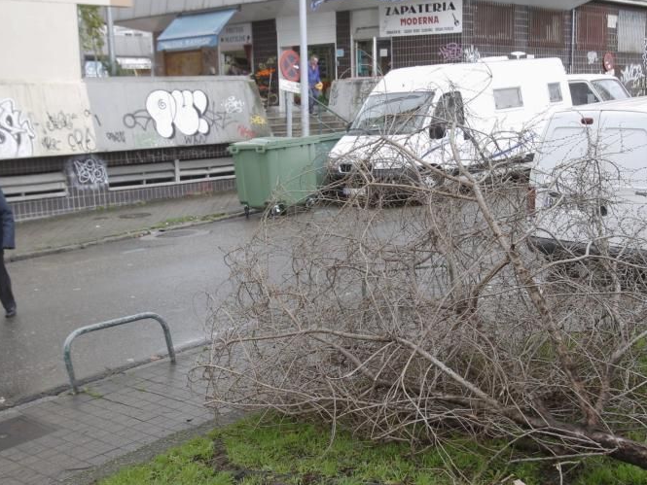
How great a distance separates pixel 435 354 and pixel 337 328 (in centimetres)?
73

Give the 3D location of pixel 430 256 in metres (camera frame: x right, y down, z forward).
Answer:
(0.63, 0.08, 4.80)

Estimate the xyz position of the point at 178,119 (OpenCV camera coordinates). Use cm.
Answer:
(-299, -255, 1686)

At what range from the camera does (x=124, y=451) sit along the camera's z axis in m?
5.13

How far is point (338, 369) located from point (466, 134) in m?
1.64

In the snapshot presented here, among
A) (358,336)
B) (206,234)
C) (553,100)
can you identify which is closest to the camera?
(358,336)

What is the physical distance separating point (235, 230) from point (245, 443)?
29.2 ft

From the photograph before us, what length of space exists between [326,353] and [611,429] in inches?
64.7

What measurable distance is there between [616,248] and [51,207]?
12459mm

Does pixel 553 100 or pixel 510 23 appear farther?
pixel 510 23

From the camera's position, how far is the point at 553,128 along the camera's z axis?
8.58 metres

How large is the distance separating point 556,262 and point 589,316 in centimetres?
45

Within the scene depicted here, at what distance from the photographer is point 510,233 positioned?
448 cm

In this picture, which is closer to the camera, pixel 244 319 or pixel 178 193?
pixel 244 319

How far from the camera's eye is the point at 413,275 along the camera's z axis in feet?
15.7

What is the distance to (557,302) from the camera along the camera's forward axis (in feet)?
15.2

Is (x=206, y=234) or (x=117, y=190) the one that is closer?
(x=206, y=234)

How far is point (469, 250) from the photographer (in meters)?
4.72

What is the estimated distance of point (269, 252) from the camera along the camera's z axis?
545 centimetres

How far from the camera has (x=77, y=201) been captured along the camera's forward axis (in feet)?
51.3

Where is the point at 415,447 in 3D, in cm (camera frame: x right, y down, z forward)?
(52, 115, 455)

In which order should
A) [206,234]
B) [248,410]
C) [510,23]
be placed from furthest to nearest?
[510,23] → [206,234] → [248,410]

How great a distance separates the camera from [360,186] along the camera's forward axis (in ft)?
16.4
